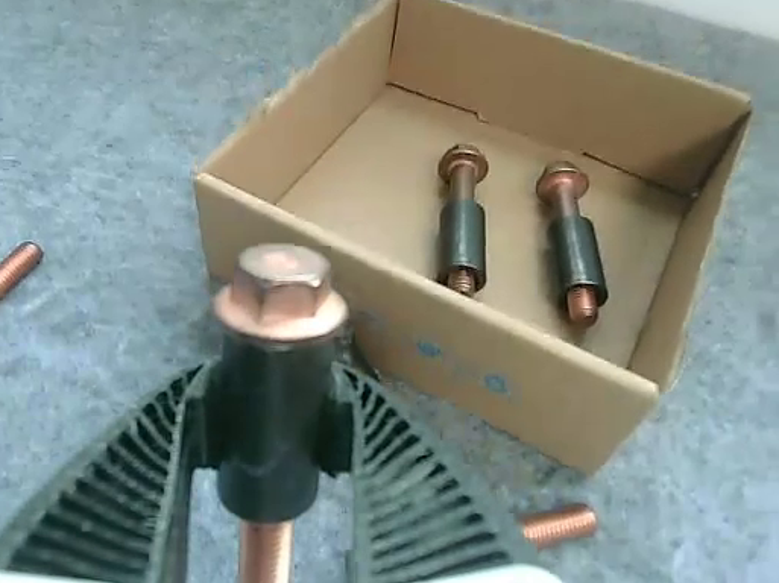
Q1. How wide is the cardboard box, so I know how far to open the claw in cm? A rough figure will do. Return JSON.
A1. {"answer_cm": 16}

